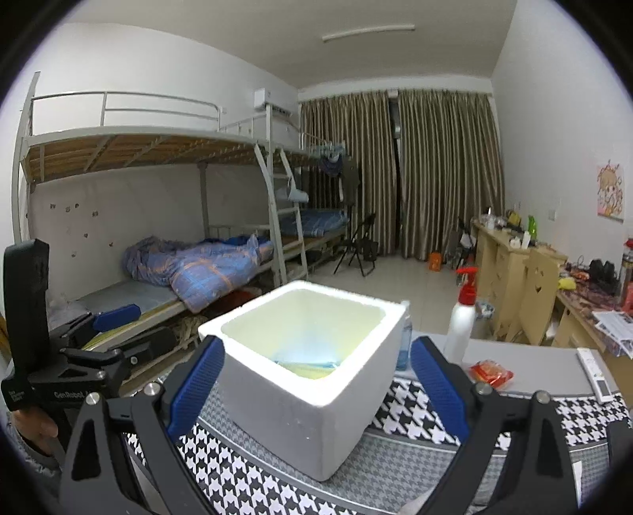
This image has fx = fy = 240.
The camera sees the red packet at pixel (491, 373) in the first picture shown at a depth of 12.1 in.
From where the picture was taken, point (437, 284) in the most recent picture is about 103.2 in away.
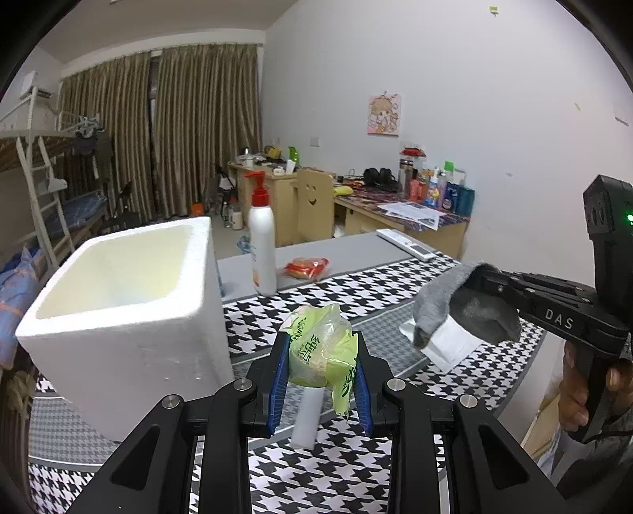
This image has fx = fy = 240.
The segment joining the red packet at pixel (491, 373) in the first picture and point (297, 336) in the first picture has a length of 13.4 in.
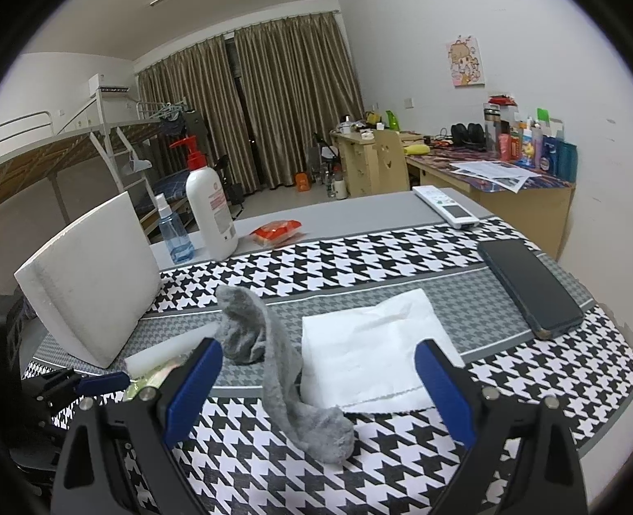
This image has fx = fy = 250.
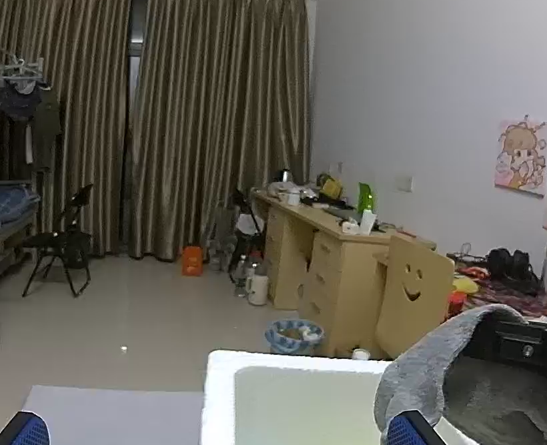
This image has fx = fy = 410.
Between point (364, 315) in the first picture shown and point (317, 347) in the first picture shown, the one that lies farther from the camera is point (317, 347) in the first picture shown.
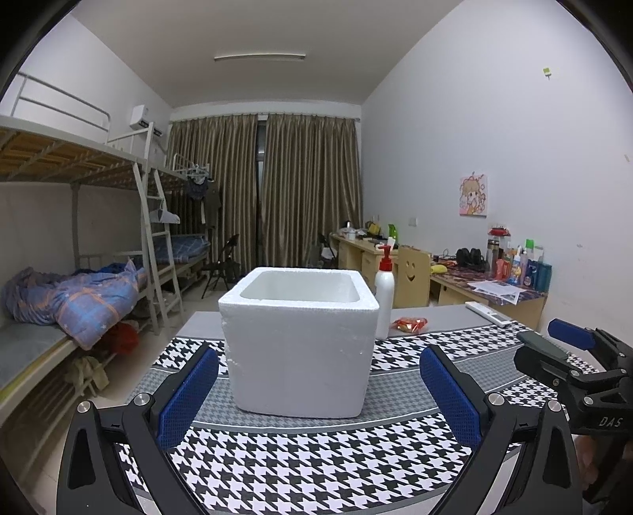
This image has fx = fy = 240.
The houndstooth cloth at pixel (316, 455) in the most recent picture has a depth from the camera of 8.7 in.
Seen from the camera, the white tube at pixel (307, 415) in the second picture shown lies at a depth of 8.7 in.
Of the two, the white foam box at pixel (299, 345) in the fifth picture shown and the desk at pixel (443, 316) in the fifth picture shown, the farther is the desk.
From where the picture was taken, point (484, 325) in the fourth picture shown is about 6.4 in away.
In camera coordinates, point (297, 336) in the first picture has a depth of 14.0 in.
